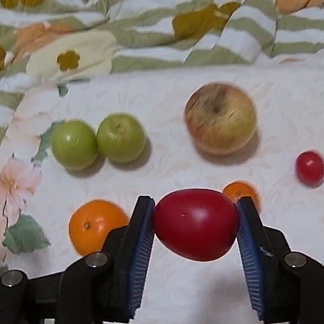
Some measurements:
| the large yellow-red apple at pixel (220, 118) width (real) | 2.7 inches |
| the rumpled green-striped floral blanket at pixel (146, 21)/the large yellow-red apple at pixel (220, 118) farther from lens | the rumpled green-striped floral blanket |
